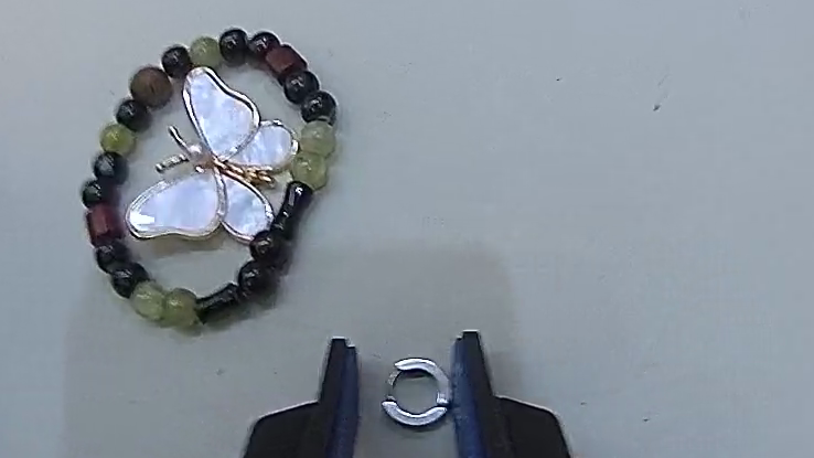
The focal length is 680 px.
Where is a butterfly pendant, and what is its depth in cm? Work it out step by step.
Position in the image: (241, 150)
Edge pixels: (189, 238), (250, 100)
Size in pixels = √((250 - 189)² + (238 - 100)²) = 151 px
Actual size ≈ 3.5 cm
Distance = focal length · actual size / size in pixels = 680 · 3.5 / 151 = 15.8 cm
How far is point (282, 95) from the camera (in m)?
0.16
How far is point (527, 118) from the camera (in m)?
0.15
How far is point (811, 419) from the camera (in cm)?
11.8
